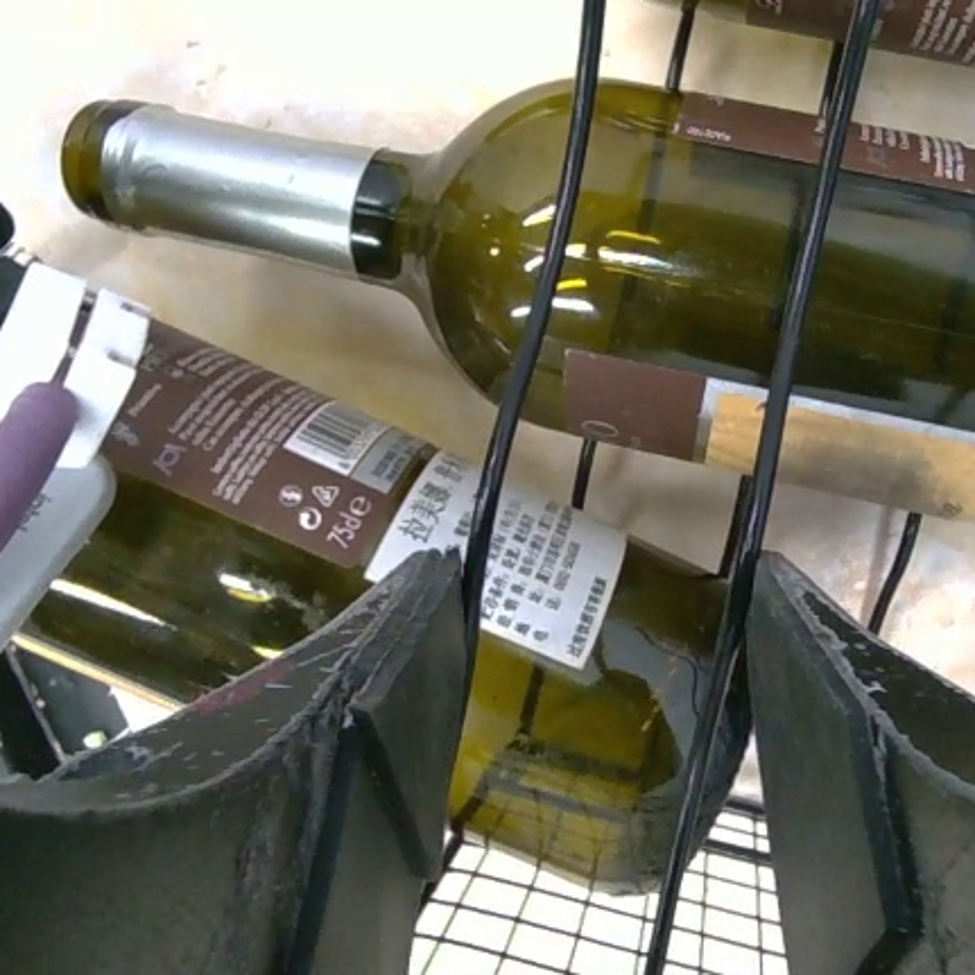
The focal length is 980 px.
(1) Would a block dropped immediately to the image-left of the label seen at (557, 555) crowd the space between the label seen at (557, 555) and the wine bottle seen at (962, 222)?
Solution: no
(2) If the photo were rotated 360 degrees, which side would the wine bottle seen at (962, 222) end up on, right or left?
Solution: right
